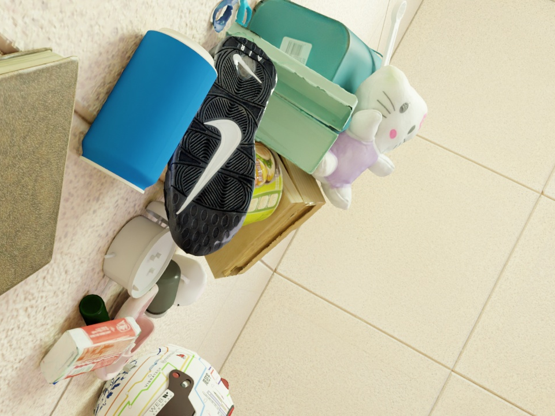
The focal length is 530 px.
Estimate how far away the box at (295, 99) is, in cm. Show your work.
Edge pixels: (226, 30), (353, 108)
Physical size across the line of sight ≈ 19.1 cm
Apparent size = √((353 − 226)² + (108 − 30)²) = 149 px
Distance = focal length × physical size / apparent size = 530 × 19.1 / 149 = 67.9 cm
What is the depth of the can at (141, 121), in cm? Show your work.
Edge pixels: (190, 39), (111, 175)
Physical size across the line of sight ≈ 15.2 cm
Apparent size = √((190 − 111)² + (175 − 39)²) = 157 px
Distance = focal length × physical size / apparent size = 530 × 15.2 / 157 = 51.3 cm
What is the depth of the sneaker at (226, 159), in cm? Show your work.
Edge pixels: (239, 36), (192, 255)
Physical size across the line of sight ≈ 26.3 cm
Apparent size = √((239 − 192)² + (255 − 36)²) = 224 px
Distance = focal length × physical size / apparent size = 530 × 26.3 / 224 = 62.2 cm
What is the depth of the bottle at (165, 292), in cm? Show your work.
Edge pixels: (174, 260), (152, 317)
Physical size across the line of sight ≈ 10.1 cm
Apparent size = √((174 − 152)² + (317 − 260)²) = 61 px
Distance = focal length × physical size / apparent size = 530 × 10.1 / 61 = 87.8 cm
